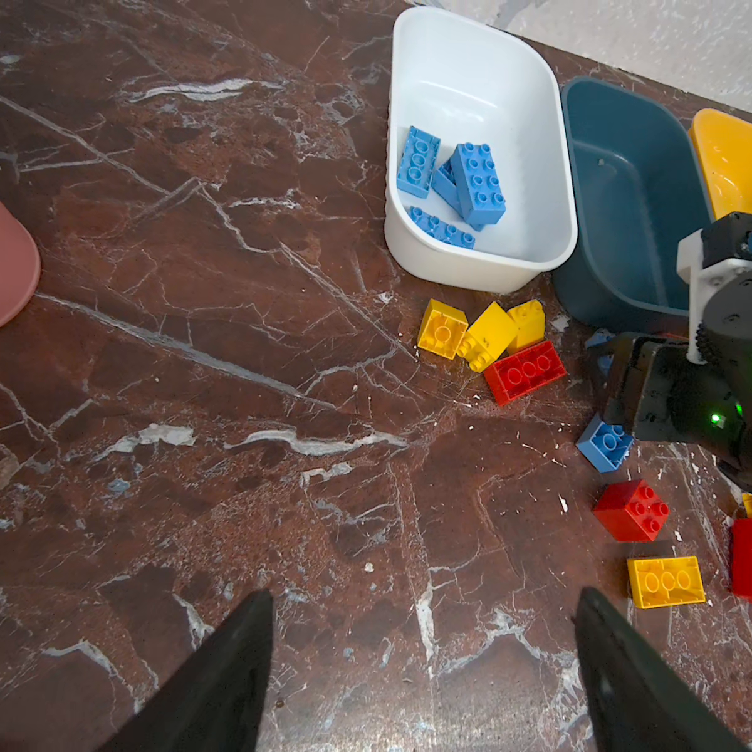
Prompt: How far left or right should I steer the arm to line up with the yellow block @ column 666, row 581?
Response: 19.5 cm right

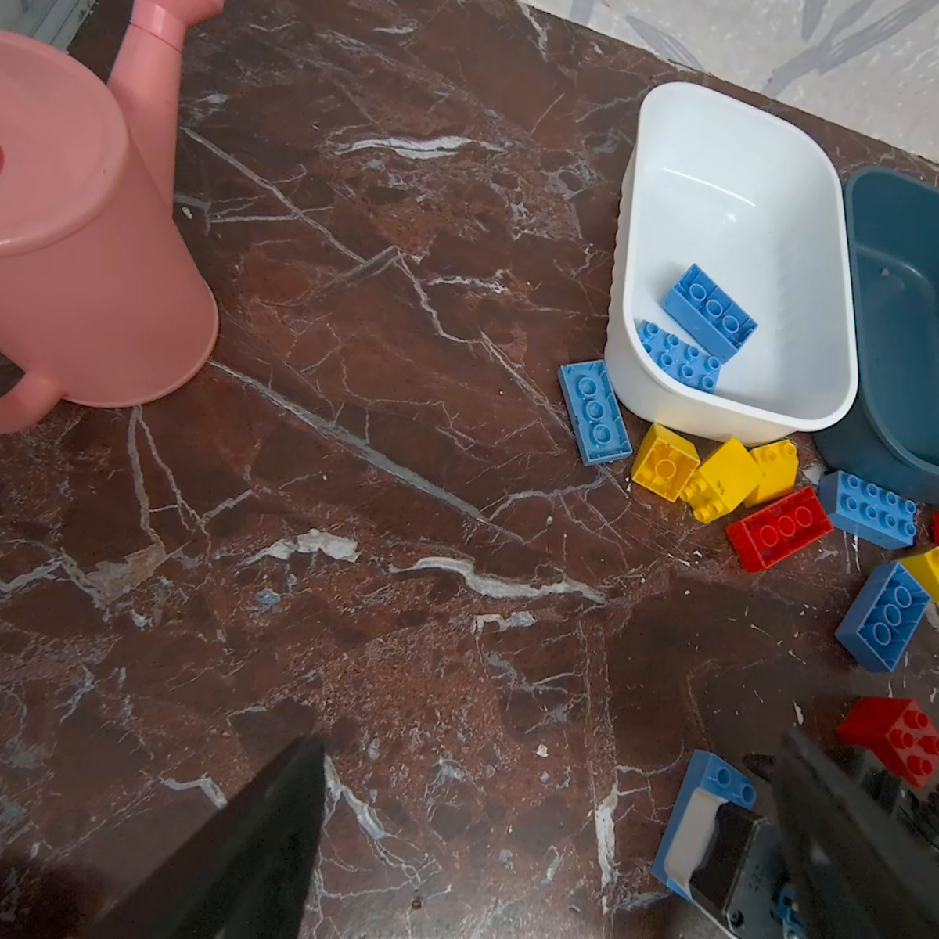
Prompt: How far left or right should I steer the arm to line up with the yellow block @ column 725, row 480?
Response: 11.3 cm right

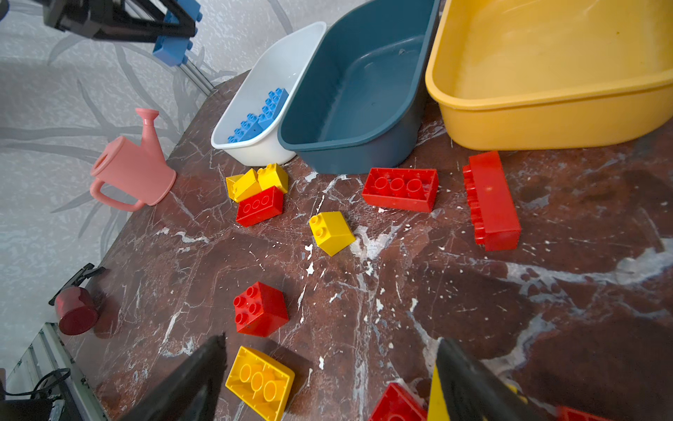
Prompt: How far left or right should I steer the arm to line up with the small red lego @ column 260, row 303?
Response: 6.3 cm left

